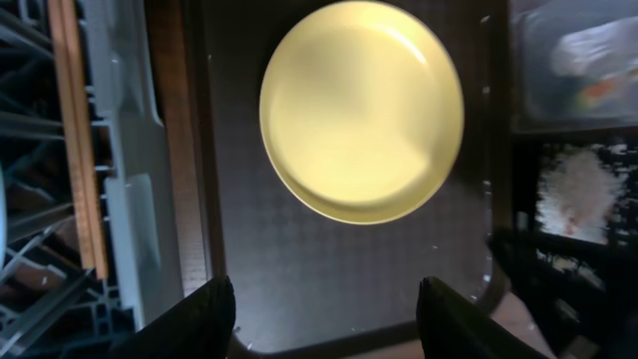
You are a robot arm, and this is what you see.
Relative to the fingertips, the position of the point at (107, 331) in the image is lower.
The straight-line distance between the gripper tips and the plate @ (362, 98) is 22.2 cm.
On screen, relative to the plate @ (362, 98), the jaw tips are lower.
